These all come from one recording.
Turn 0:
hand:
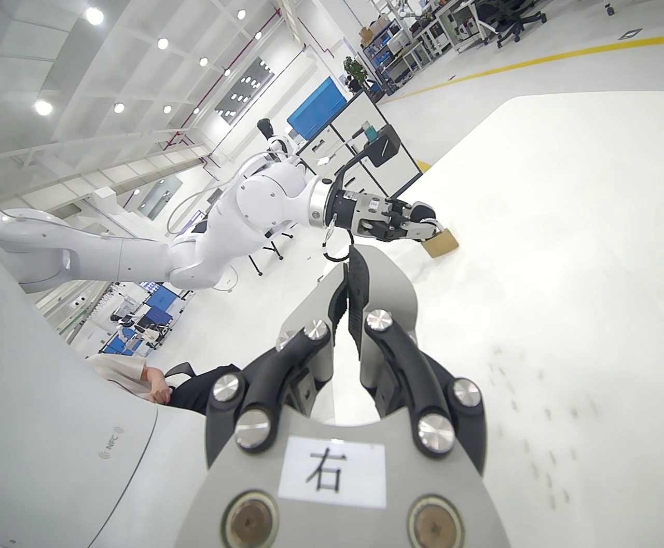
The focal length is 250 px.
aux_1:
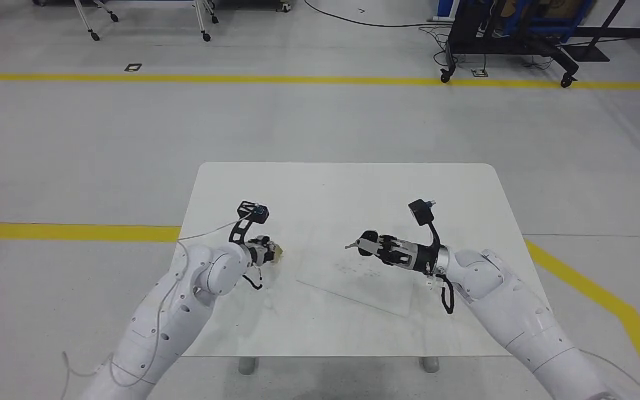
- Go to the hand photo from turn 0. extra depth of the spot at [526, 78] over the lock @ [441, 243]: 1.71 m.
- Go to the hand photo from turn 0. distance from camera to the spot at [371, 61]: 4.75 m.
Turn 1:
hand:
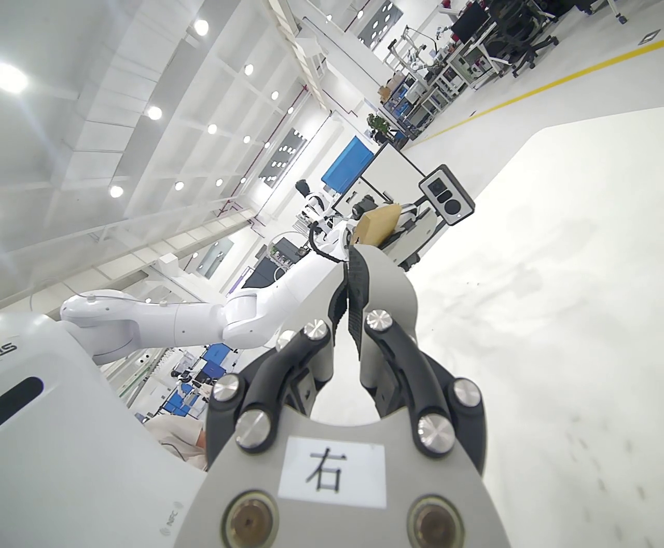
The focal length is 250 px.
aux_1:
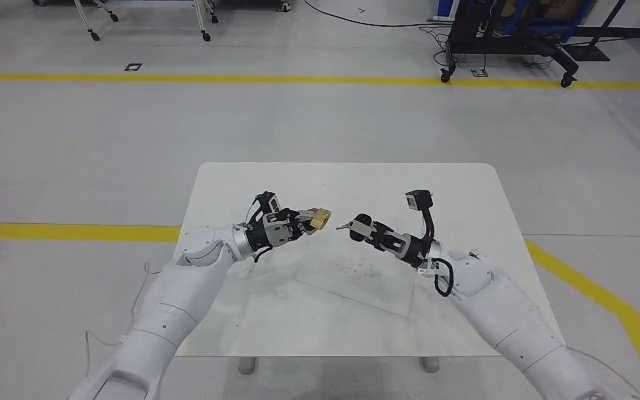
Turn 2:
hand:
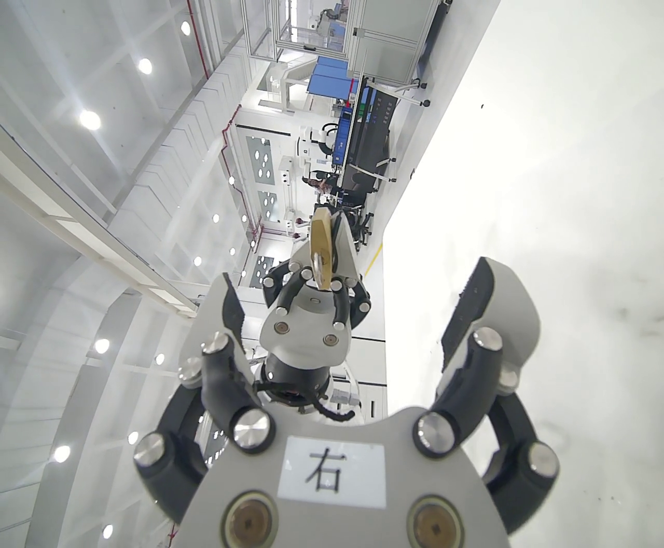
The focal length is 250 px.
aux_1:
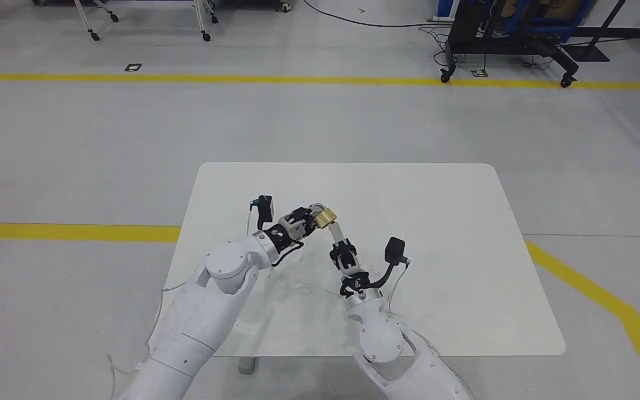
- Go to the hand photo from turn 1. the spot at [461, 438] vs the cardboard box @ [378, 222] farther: The cardboard box @ [378, 222].
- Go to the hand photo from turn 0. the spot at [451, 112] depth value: 2.78 m.
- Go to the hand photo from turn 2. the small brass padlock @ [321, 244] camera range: 0.16 m.
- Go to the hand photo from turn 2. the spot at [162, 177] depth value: 3.23 m.
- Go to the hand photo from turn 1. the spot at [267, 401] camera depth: 0.06 m.
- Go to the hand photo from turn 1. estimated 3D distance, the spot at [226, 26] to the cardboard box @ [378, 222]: 4.28 m.
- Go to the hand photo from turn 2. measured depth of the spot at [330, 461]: 0.05 m.
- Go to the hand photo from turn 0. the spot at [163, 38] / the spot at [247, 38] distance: 2.33 m.
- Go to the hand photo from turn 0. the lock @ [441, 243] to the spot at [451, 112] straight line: 3.21 m.
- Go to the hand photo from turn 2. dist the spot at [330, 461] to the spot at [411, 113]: 3.58 m.
